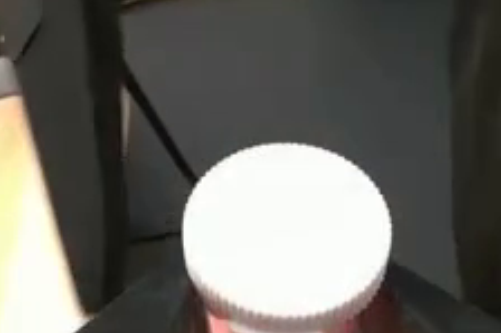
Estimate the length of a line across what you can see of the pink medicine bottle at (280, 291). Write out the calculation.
Real span ≈ 2.2 cm
Edges: (184, 253), (352, 320)
Span in pixels = sqrt((352 - 184)^2 + (320 - 253)^2) = 181 px
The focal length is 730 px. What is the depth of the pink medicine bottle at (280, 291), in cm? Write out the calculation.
Depth = focal length * real span / span in pixels = 730 * 2.2 / 181 = 8.9 cm
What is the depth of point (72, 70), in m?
0.096
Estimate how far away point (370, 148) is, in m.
0.461
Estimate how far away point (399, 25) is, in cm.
50.5
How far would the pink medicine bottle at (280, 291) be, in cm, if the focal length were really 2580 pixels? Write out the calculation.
Depth = focal length * real span / span in pixels = 2580 * 2.2 / 181 = 31.4 cm
